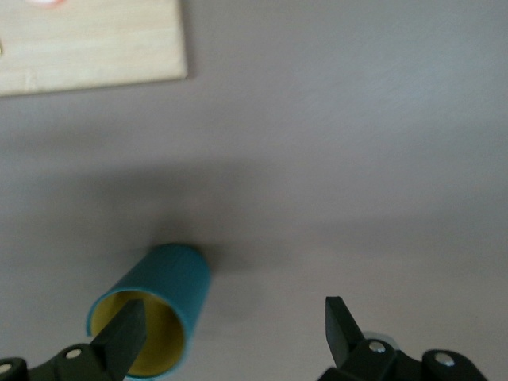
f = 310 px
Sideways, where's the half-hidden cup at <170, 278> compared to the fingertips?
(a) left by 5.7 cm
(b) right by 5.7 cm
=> a
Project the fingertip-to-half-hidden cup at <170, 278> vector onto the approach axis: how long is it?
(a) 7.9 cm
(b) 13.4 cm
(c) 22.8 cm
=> a
